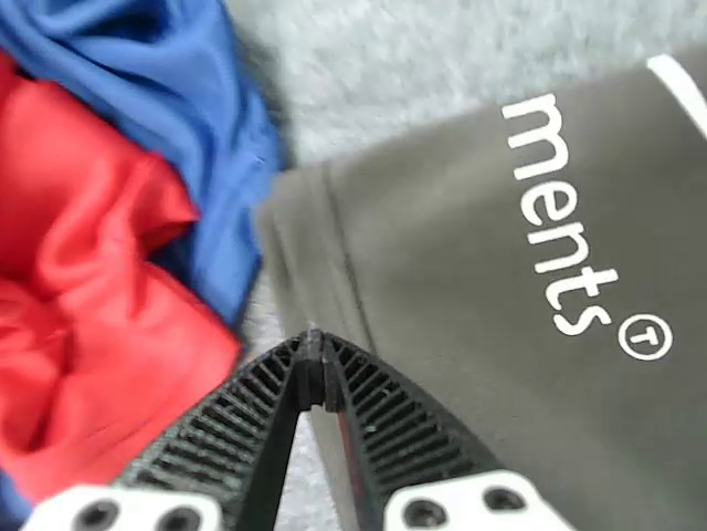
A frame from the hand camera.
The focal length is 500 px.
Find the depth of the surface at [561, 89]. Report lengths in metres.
0.139
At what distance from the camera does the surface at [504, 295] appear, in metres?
0.143
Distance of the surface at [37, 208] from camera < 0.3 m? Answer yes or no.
Yes.
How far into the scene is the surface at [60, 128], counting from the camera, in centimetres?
15.4
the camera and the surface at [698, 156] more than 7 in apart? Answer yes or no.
No.
